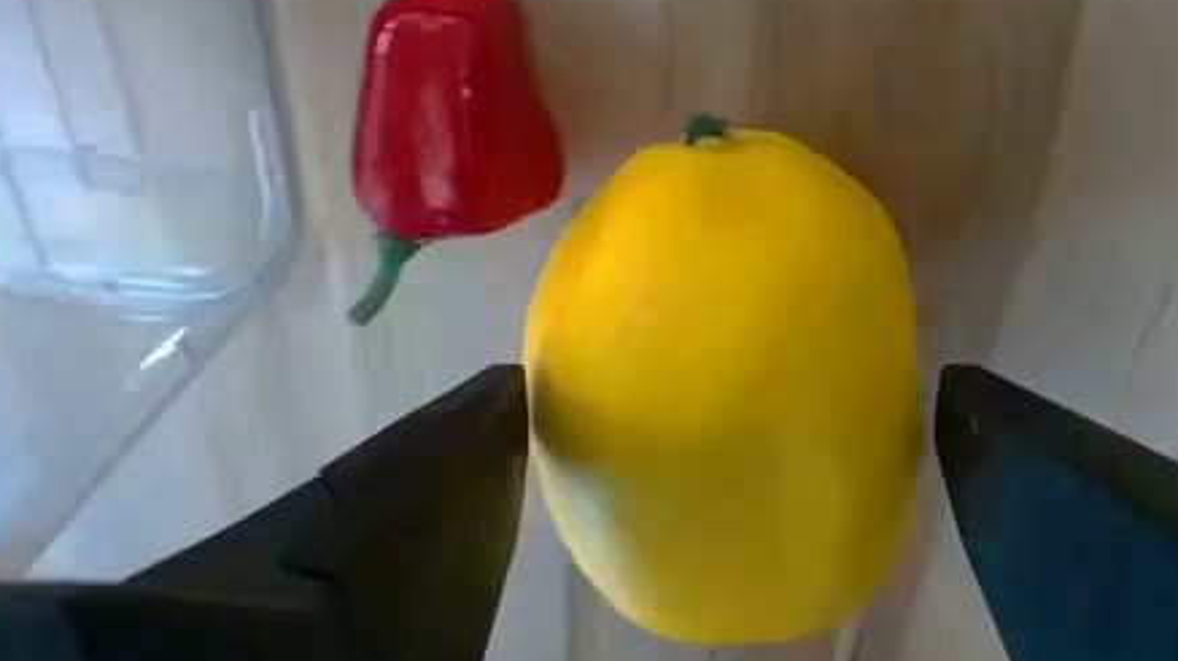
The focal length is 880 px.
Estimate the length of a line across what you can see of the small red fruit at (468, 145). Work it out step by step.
Physical span: about 2.9 cm
Edges: (351, 144), (561, 147)
Span in pixels = sqrt((561 - 351)^2 + (147 - 144)^2) = 210 px
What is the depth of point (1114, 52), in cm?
10.9
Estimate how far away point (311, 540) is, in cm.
6.3
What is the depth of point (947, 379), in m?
0.104
